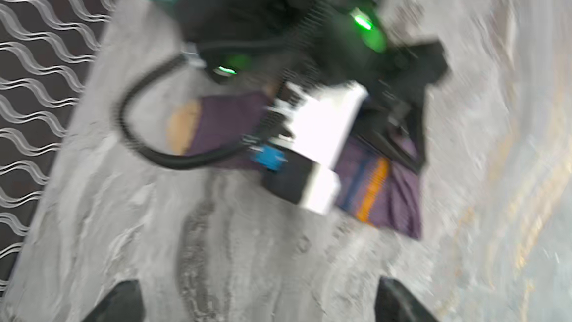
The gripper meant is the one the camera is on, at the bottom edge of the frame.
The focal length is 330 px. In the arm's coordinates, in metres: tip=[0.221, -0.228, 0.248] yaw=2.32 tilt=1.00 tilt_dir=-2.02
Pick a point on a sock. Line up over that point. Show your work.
Sock: at (389, 193)
Going straight down, the gripper lands at: (394, 287)
Gap right in the image ≈ 0.010 m
Gap up in the image ≈ 0.071 m
Image right, in the arm's axes = (cos(yaw), sin(yaw)) = (cos(2.32), sin(2.32)) = (-0.681, 0.732)
Image up, in the arm's axes = (-sin(yaw), cos(yaw)) = (-0.732, -0.681)
Move = gap right × image right + gap up × image up = 0.010 × (-0.681, 0.732) + 0.071 × (-0.732, -0.681) = (-0.059, -0.041) m
Goal = tip + move = (0.221, -0.228) + (-0.059, -0.041) = (0.162, -0.269) m
Distance to move = √((-0.059)² + (-0.041)²) = 0.072 m
Lined up before the move (within 0.02 m)? 0.072 ≥ 0.02, so no
